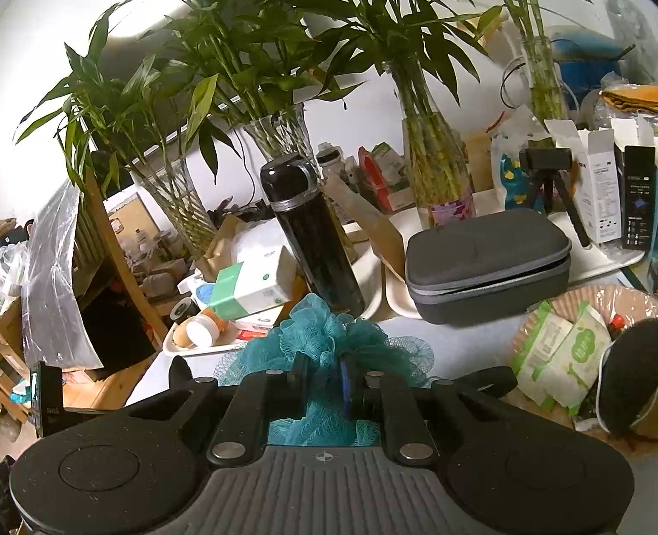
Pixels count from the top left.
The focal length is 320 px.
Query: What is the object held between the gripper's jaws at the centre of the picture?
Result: It is a teal mesh bath puff.
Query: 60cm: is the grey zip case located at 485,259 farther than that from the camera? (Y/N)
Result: N.
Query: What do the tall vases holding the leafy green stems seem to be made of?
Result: Clear glass
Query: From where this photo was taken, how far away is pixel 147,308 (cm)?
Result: 79.5
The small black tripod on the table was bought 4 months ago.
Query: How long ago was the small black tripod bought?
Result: It was bought 4 months ago.
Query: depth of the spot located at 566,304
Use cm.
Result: 28.4
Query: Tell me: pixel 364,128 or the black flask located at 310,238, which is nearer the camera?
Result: black flask located at 310,238
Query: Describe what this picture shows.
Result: A black gripper holds a teal mesh puff above a cluttered table with leafy plants in vases, boxes, a zip case and other household items.
